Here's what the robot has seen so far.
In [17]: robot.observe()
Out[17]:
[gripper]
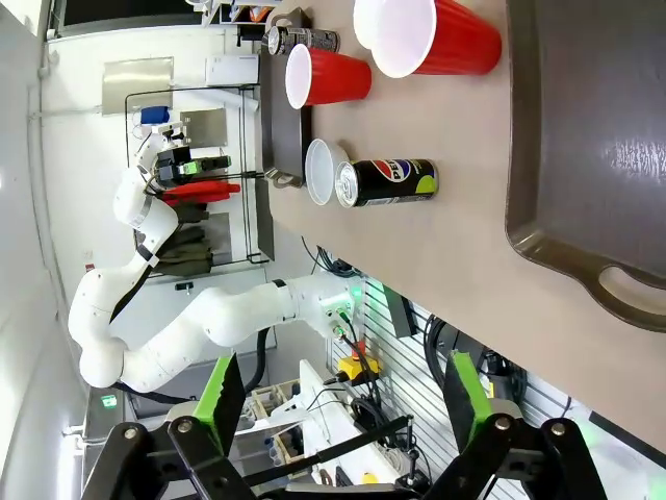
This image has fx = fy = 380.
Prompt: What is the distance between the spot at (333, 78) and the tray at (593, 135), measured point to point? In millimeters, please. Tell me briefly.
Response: Roughly 352 mm.

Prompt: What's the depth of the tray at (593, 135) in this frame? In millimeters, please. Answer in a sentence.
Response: It's 250 mm away.

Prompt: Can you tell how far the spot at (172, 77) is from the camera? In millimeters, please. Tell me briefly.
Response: Approximately 3495 mm.

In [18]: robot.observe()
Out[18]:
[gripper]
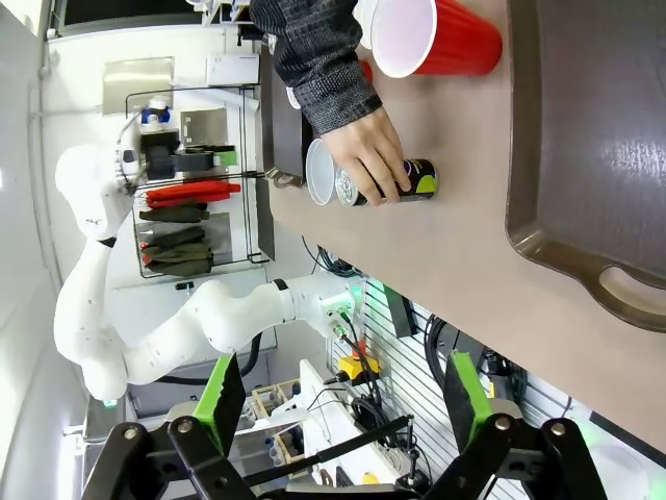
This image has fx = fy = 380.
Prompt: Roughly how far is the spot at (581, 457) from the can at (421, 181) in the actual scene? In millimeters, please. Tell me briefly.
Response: Roughly 380 mm in a straight line.

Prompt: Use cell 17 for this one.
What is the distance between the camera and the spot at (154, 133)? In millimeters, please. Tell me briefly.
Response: Roughly 767 mm.

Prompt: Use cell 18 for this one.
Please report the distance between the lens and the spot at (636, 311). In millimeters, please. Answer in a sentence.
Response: The spot at (636, 311) sits about 215 mm away.

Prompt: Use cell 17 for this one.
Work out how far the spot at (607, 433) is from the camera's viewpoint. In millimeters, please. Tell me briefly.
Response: Roughly 374 mm.

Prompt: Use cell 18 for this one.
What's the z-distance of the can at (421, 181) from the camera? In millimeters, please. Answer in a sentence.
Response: The depth is 426 mm.

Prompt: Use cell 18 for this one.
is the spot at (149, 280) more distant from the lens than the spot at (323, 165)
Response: Yep.

